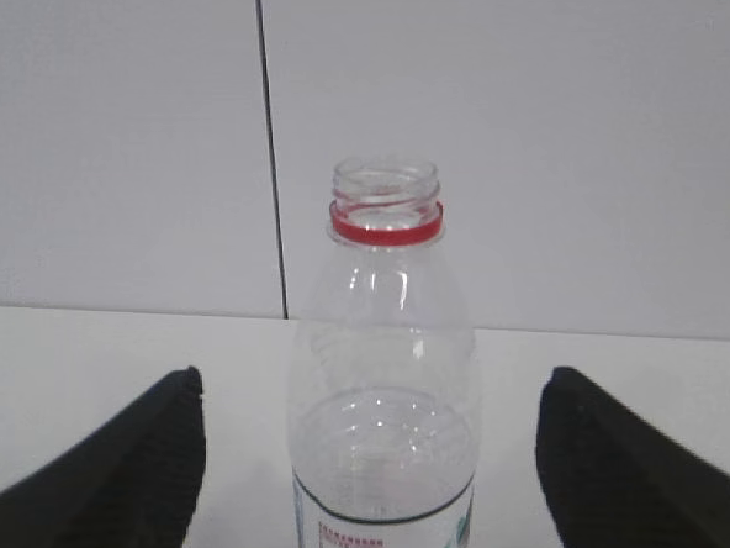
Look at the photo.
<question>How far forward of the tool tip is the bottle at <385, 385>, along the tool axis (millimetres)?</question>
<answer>About 42 millimetres.</answer>
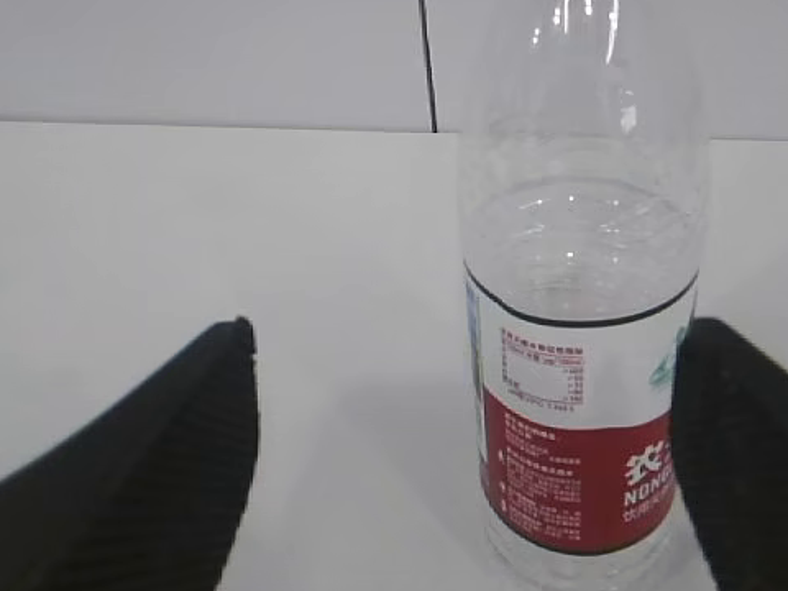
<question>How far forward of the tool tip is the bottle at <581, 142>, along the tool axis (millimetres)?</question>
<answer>About 66 millimetres.</answer>
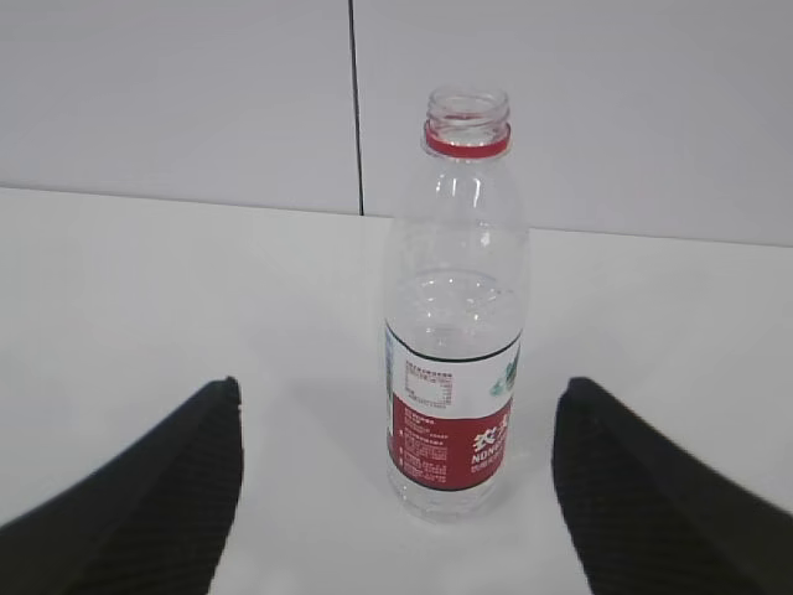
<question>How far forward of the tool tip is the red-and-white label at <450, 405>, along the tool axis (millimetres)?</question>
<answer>About 117 millimetres.</answer>
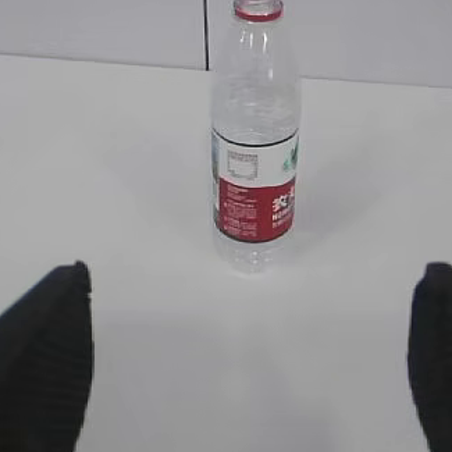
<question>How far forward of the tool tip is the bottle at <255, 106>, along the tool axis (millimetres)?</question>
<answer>About 317 millimetres.</answer>
